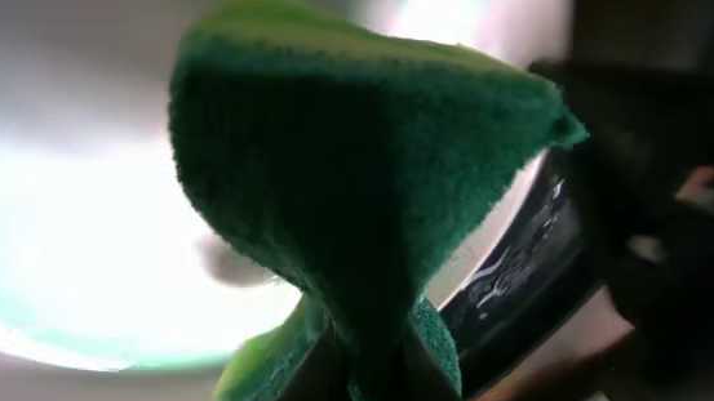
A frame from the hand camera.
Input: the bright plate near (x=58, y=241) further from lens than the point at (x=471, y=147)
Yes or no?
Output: Yes.
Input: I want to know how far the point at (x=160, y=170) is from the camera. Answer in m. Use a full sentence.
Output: From the lens, the point at (x=160, y=170) is about 0.11m away.
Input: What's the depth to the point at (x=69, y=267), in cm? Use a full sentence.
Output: The point at (x=69, y=267) sits 11cm from the camera.
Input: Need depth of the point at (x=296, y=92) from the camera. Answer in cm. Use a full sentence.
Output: The estimated depth of the point at (x=296, y=92) from the camera is 8cm.
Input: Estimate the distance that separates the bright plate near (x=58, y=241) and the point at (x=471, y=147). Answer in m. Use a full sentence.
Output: Going straight from the bright plate near (x=58, y=241) to the point at (x=471, y=147) covers 0.10m.
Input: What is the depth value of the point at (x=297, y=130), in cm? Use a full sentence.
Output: The estimated depth of the point at (x=297, y=130) from the camera is 8cm.
